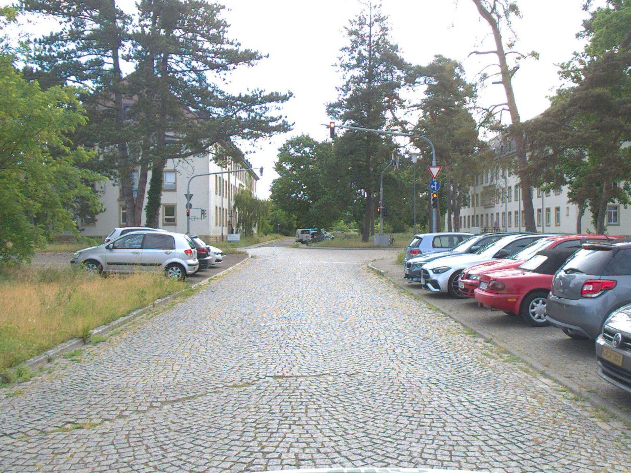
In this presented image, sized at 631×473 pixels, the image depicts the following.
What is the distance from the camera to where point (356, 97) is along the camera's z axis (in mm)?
62278

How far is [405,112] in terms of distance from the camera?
194 ft

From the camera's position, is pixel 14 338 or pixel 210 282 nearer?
pixel 14 338

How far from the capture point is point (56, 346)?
28.5 ft

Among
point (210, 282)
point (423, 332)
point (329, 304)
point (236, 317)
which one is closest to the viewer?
point (423, 332)

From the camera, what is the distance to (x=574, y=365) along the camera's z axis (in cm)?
746

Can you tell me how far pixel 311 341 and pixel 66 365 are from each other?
312 centimetres

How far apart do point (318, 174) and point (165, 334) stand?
6520 cm

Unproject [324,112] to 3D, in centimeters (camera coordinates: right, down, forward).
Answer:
(92, -1158, 6224)

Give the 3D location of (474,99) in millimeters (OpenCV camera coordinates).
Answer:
(10181, -8347, 40405)

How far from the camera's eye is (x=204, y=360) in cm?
766

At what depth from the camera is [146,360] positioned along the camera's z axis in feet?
26.1

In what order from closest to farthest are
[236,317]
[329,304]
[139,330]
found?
[139,330] → [236,317] → [329,304]

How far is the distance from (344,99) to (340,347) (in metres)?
57.9

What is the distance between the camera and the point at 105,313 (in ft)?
36.7

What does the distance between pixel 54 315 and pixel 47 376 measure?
134 inches

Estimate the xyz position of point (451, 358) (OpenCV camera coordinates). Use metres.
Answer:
(1.70, 1.46, 7.91)

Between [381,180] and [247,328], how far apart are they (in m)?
48.5

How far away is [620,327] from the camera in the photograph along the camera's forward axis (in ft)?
19.2

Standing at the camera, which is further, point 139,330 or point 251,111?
point 251,111

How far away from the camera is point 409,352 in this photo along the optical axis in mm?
8216

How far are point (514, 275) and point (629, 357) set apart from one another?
5.08 metres

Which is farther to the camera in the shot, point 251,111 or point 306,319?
point 251,111
